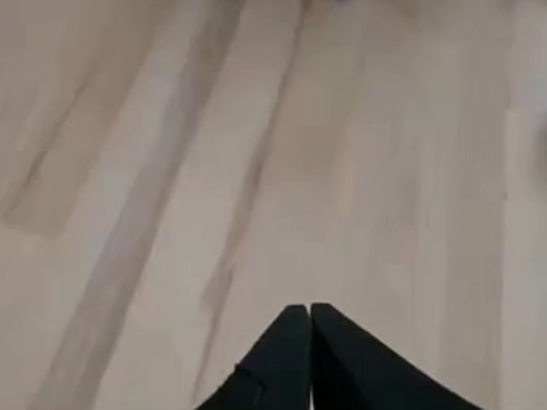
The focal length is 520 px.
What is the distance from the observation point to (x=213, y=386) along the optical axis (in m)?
0.255

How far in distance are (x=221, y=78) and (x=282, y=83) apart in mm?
44

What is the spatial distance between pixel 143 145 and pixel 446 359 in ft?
0.741

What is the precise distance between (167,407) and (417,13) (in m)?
0.382

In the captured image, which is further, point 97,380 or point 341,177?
point 341,177

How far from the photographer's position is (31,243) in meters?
0.251

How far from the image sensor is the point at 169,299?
0.872 feet

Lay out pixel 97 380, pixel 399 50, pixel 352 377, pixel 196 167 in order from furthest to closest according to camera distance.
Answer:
1. pixel 399 50
2. pixel 196 167
3. pixel 97 380
4. pixel 352 377

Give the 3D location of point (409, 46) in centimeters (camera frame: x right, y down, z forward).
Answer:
(11.1, -12.9, 43.2)

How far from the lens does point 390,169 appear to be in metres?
0.366

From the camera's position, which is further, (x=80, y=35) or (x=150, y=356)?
(x=80, y=35)

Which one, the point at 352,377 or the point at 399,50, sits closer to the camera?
the point at 352,377

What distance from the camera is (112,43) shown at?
321 millimetres

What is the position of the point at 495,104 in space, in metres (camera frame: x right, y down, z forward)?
(0.187, -0.085, 0.444)

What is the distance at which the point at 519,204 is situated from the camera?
0.402 m

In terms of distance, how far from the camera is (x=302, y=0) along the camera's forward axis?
1.333ft

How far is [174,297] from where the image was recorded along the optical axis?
0.267m

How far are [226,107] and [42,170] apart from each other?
12.2 cm

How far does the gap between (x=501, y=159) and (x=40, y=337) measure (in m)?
0.359

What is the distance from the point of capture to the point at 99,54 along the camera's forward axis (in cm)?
31.4

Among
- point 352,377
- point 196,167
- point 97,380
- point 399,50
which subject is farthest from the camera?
point 399,50

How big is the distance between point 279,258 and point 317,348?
21.9cm

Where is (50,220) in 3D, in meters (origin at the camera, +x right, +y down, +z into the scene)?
(-0.116, 0.008, 0.260)
